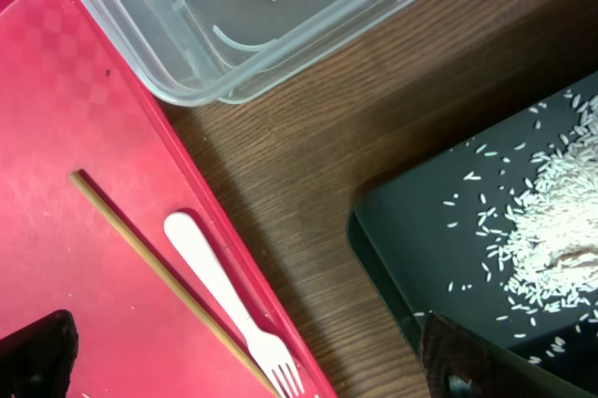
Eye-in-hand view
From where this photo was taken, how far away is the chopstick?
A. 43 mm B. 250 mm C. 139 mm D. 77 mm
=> B
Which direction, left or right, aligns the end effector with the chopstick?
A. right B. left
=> B
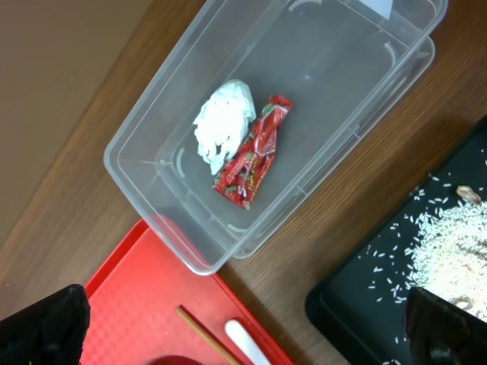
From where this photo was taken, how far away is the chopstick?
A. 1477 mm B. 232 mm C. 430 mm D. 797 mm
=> C
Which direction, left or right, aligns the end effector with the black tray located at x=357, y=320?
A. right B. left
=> A
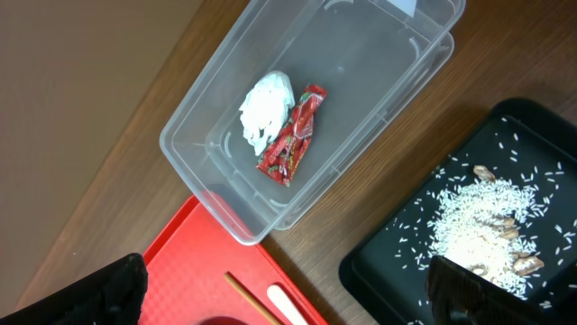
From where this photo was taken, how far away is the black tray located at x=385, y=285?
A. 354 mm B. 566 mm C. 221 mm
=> A
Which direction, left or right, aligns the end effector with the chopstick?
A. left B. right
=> A
